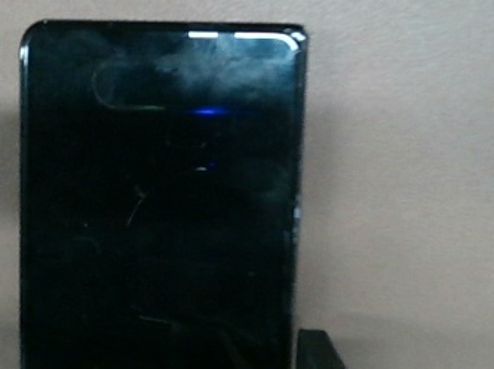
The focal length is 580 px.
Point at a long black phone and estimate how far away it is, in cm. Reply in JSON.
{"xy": [159, 234], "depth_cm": 13.7}
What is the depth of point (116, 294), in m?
0.139
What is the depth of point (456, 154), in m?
0.149
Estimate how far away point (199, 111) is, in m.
0.133
